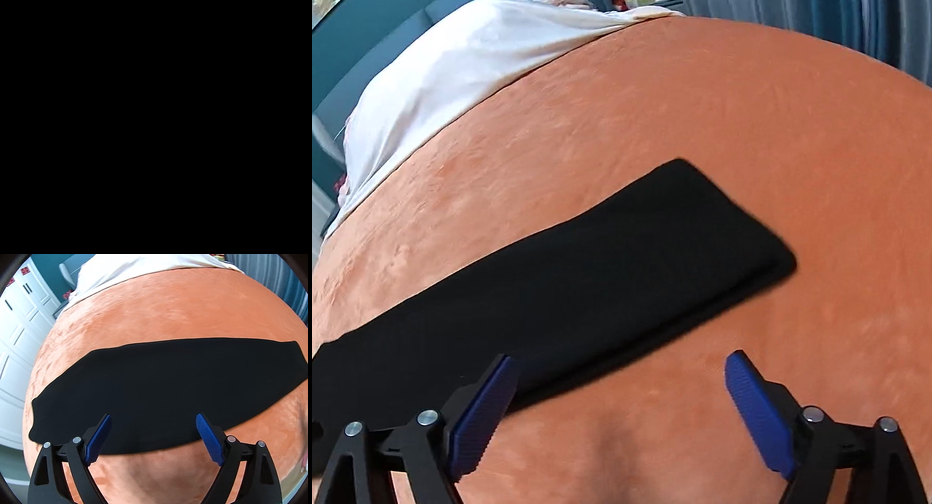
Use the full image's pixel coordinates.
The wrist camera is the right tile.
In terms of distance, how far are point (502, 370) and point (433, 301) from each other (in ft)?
0.725

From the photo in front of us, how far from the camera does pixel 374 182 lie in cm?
80.2

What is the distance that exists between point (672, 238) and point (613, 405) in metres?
0.116

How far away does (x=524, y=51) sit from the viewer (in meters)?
0.794

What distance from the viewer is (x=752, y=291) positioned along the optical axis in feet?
0.557

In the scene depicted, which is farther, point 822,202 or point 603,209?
point 603,209

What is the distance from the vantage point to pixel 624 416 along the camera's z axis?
0.486 ft

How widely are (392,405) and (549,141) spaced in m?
0.382

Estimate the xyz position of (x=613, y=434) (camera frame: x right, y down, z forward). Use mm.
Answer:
(-5, 101, 144)

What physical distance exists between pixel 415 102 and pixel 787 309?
114.9 cm

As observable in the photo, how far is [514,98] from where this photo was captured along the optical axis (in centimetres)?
65.4

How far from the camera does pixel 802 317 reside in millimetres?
150

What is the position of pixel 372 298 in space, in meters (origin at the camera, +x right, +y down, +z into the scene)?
(-0.385, 0.064, 0.335)

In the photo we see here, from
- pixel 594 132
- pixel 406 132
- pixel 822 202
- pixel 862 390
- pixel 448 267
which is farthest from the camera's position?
pixel 406 132

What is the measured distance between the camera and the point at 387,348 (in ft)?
0.793

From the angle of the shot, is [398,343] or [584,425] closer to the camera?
[584,425]

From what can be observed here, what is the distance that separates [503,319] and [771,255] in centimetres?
19.7

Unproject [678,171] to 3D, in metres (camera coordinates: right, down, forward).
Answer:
(0.048, -0.069, 0.242)

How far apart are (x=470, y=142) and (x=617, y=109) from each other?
361mm

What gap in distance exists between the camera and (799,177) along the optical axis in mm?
216

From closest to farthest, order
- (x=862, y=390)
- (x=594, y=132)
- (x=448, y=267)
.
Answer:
(x=862, y=390)
(x=448, y=267)
(x=594, y=132)

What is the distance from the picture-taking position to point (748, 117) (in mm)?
290

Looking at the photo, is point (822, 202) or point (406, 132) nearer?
point (822, 202)
